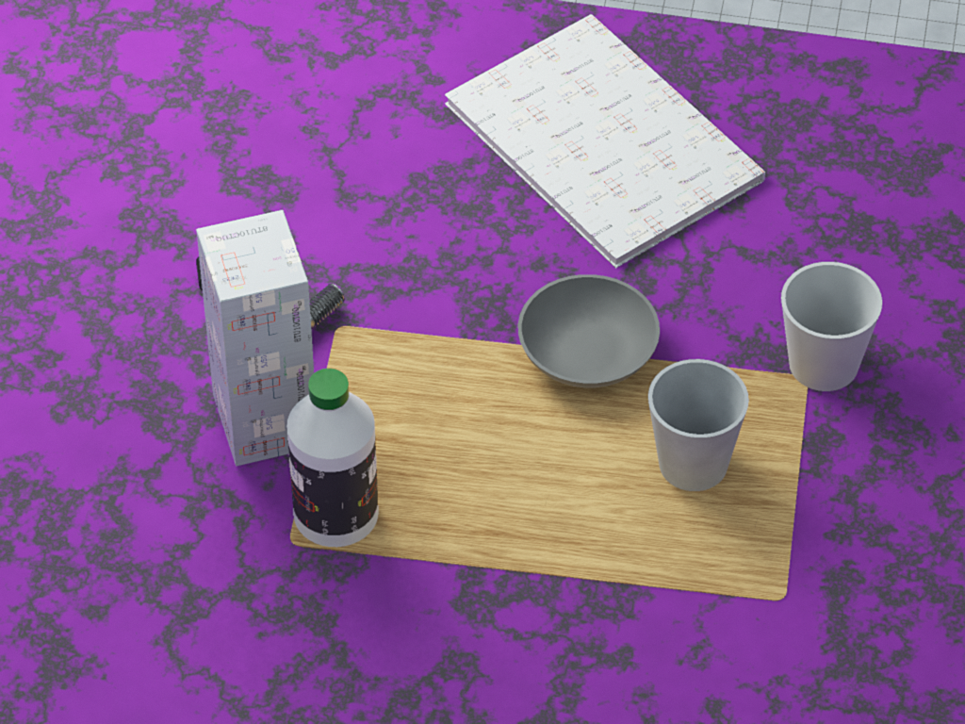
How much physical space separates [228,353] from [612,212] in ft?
1.37

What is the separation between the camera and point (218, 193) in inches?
111.64

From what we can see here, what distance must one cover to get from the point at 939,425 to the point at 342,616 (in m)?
0.51

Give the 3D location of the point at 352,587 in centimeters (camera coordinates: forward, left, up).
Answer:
(257.6, 10.0, -17.4)

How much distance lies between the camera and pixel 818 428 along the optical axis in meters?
2.67

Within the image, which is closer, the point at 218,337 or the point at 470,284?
the point at 218,337

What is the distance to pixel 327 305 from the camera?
273.1cm

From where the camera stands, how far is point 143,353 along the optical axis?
2.72 metres

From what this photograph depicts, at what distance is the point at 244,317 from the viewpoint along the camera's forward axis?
251.5cm

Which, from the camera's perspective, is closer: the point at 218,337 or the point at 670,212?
the point at 218,337

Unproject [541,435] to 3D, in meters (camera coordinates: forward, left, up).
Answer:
(2.669, -0.047, -0.058)

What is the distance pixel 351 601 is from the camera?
256.8 cm

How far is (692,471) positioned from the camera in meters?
2.61

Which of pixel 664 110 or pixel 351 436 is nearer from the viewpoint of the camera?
pixel 351 436

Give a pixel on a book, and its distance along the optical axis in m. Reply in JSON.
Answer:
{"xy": [604, 139], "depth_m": 2.858}

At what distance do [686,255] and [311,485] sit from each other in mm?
430

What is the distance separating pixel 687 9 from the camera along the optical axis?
12.917ft

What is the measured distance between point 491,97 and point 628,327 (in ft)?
0.92
